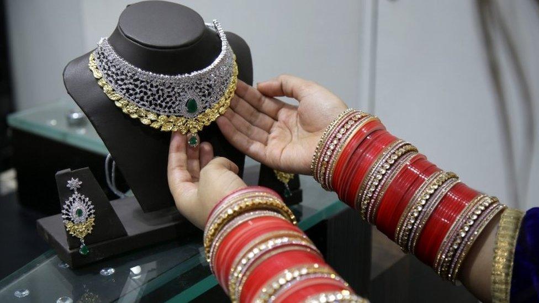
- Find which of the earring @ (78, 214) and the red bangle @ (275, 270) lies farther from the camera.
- The earring is deeper.
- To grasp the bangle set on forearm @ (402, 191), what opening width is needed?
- I'd put it at 7.9 centimeters.
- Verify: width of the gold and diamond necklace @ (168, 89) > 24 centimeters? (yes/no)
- no
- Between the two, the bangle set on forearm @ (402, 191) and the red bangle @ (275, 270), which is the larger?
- The bangle set on forearm, at its longest.
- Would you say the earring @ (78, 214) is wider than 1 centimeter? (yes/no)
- yes
